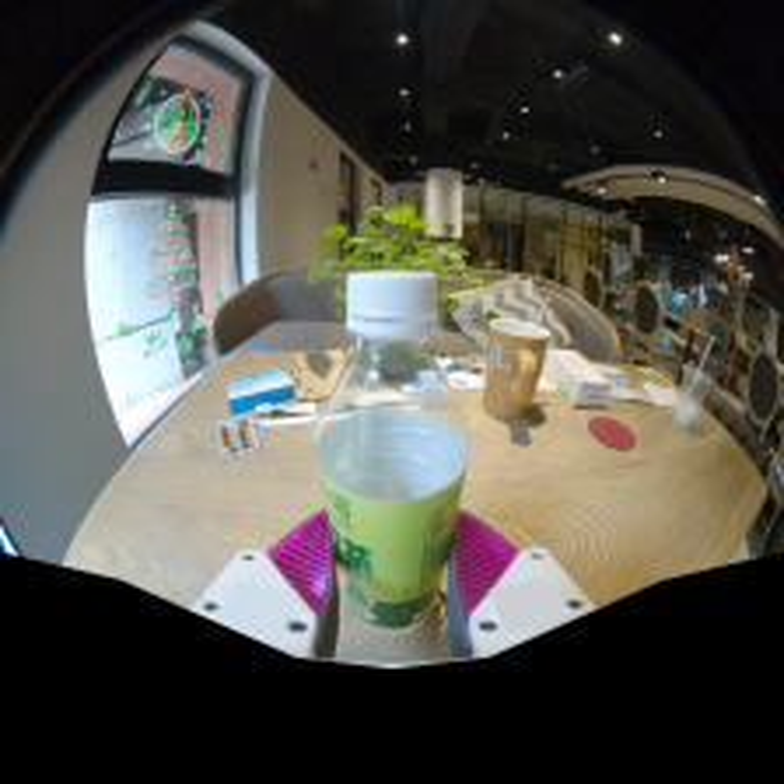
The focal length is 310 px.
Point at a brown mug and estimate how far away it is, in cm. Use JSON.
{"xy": [516, 348], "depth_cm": 36.7}
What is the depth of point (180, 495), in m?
0.260
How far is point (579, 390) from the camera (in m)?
0.438
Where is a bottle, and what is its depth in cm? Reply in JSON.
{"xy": [393, 435], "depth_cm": 8.6}
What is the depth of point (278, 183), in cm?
163.4
